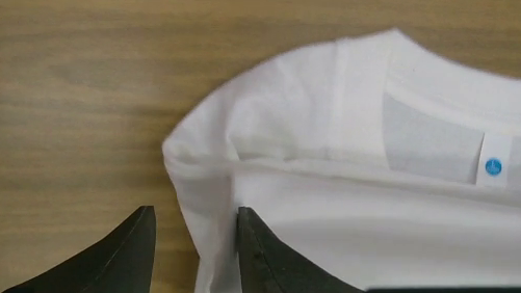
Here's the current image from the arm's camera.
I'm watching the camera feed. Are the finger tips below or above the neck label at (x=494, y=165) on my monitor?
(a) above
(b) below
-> (b)
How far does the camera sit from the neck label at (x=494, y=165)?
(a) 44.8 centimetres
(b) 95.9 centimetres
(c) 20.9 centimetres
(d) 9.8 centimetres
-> (c)
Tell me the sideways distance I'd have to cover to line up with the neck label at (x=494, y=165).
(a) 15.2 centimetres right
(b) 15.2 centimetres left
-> (a)
